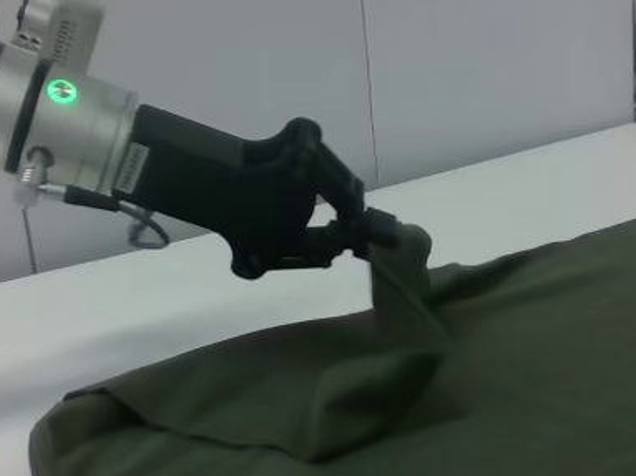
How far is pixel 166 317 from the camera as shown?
681mm

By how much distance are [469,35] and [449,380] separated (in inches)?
26.49

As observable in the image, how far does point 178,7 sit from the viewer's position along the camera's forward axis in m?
0.912

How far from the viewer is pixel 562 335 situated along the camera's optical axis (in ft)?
1.838

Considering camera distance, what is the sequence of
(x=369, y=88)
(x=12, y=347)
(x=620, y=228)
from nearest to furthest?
1. (x=12, y=347)
2. (x=620, y=228)
3. (x=369, y=88)

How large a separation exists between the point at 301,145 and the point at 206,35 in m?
0.443

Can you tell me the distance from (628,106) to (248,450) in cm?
94.7

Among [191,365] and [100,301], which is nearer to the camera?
[191,365]

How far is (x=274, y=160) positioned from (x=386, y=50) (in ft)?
1.822

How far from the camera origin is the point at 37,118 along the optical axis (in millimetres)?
487

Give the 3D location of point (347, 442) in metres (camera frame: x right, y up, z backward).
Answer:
(0.013, -0.091, -0.451)

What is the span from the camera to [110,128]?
0.500 meters

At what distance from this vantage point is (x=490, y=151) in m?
1.155

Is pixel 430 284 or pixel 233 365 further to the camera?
pixel 430 284

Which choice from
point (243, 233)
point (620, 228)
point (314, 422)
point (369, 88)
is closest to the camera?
point (314, 422)

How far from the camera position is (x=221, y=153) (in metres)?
0.521

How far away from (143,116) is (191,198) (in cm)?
4.9

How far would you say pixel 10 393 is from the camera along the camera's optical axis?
1.856 feet

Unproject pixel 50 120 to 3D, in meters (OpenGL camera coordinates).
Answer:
(-0.131, 0.058, -0.489)

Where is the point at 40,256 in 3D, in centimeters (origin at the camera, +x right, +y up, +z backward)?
(-24.1, -1.6, -86.6)

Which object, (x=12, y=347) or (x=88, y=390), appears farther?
(x=12, y=347)

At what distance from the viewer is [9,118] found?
483mm

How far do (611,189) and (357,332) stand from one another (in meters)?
0.435
